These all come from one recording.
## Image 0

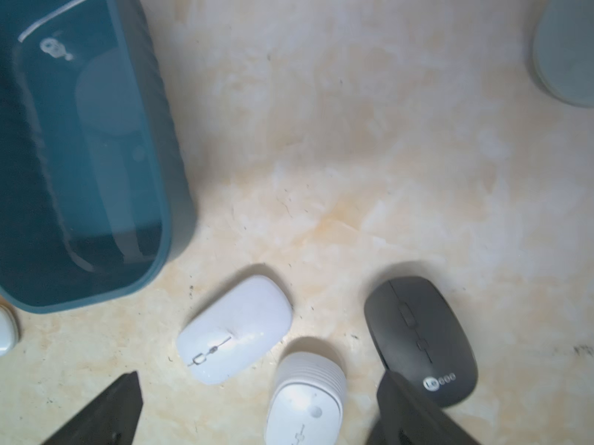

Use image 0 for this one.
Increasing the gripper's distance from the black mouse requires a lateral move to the left.
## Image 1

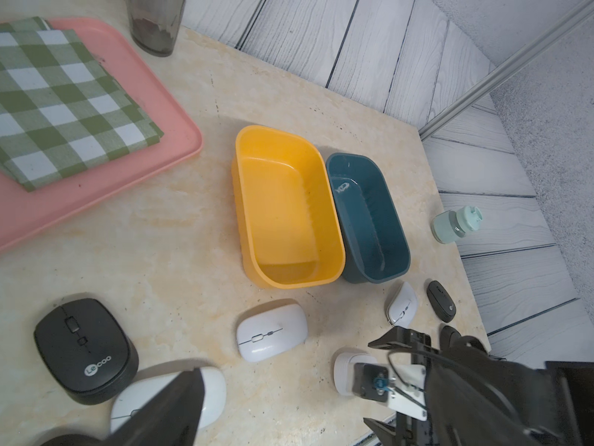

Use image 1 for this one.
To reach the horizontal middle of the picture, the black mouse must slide right.
